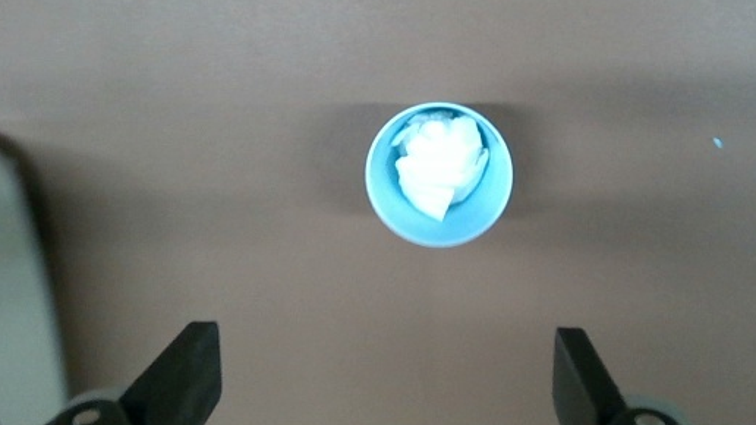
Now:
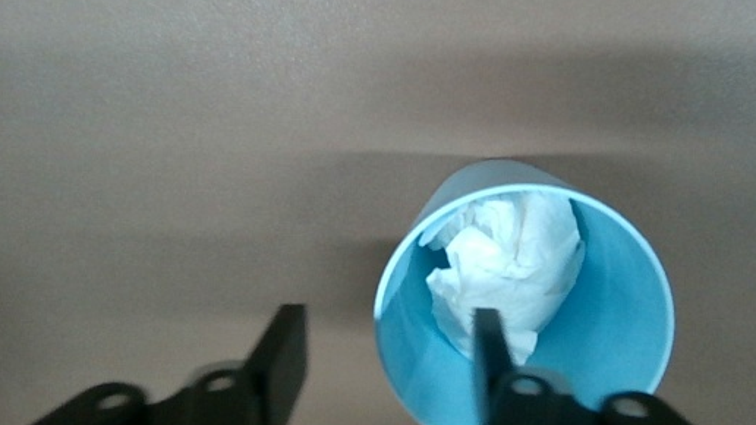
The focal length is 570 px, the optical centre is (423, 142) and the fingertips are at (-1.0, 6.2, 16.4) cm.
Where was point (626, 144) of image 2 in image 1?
[519, 96]
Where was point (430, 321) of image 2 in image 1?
[398, 191]
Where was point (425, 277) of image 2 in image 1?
[395, 162]
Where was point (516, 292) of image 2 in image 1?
[445, 173]
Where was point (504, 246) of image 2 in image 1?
[438, 144]
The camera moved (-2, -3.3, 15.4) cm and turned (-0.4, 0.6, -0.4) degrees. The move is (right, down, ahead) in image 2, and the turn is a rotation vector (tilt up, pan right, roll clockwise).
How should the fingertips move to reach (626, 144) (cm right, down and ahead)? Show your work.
Same point in image 1: (519, 96)
Lens distortion: small
With the camera's turn undone = (519, 96) rotated by (0.4, -0.6, 0.4) degrees = (513, 93)
Shift in x = 513 - 626 = -113 px
Pixels from centre = 513 - 423 = 90 px
Depth = (focal length * move right - pixels from centre * move ahead) / shift = (570 * (-2) - 90 * 15.4) / (-113) = (-1140 - 1386) / (-113) = -2526 / (-113) = 22.4 cm
Right of the camera = (x - centre x) * depth / focal length = (626 - 423) * 22.4 / 570 = 8.0 cm
Down from the camera = (y - centre y) * depth / focal length = (144 - 142) * 22.4 / 570 = 0.1 cm
From the fingertips = (right, down, depth) - fingertips = (8.0, 0.1, 22.4) - (-1.0, 6.2, 16.4) = (9.0, -6.1, 6.0) cm
Is that point where the fingertips would close? no
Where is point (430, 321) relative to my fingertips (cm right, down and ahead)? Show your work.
Same point in image 1: (398, 191)
Lens distortion: small
With the camera's turn undone = (398, 191) rotated by (0.4, -0.6, 0.4) degrees = (392, 187)
Shift in y = 187 - 321 = -134 px
Pixels from centre = 187 - 142 = 45 px
Depth = (focal length * move down - pixels from centre * move ahead) / shift = (570 * (-3.3) - 45 * 15.4) / (-134) = (-1881 - 693) / (-134) = -2574 / (-134) = 19.2 cm
Right of the camera = (x - centre x) * depth / focal length = (430 - 423) * 19.2 / 570 = 0.2 cm
Down from the camera = (y - centre y) * depth / focal length = (321 - 142) * 19.2 / 570 = 6.0 cm
From the fingertips = (right, down, depth) - fingertips = (0.2, 6.0, 19.2) - (-1.0, 6.2, 16.4) = (1.2, -0.2, 2.8) cm
Is that point where the fingertips would close? no
